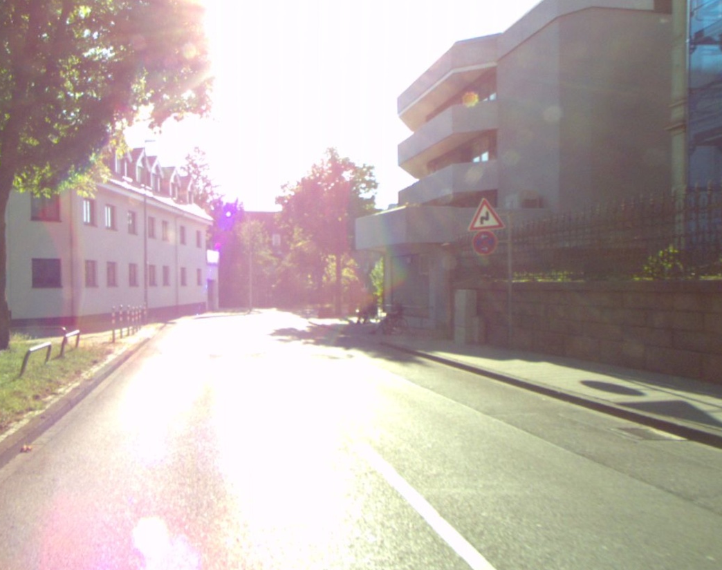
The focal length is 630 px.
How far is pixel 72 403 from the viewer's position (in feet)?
26.9

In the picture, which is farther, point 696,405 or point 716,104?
point 716,104

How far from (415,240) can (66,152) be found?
46.0 ft

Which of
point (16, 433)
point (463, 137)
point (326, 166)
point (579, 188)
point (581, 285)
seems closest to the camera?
point (16, 433)

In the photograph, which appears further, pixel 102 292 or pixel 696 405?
pixel 102 292

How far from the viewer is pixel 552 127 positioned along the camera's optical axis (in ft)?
88.8

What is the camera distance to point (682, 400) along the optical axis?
379 inches

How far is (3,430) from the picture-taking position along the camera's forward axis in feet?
20.1

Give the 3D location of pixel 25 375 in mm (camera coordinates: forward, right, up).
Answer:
(9679, -5754, -1544)

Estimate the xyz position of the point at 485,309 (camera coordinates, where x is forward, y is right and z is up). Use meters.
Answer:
(17.89, 2.91, -0.66)

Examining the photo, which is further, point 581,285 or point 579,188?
point 579,188

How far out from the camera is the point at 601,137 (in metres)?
26.2

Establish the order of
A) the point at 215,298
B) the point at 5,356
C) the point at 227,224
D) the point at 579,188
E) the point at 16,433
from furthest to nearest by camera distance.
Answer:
the point at 227,224, the point at 215,298, the point at 579,188, the point at 5,356, the point at 16,433

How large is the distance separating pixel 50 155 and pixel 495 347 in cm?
1163

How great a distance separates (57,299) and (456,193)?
19680 millimetres

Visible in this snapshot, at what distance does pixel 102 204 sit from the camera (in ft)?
92.7

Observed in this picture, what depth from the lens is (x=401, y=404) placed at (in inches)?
363

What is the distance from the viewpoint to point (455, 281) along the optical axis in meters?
19.8

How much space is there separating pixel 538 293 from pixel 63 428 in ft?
36.4

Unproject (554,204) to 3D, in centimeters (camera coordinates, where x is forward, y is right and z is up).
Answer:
(2680, 681, 305)

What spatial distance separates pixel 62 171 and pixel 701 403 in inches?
550

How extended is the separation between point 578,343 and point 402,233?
449 inches

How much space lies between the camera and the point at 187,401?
9.19 meters
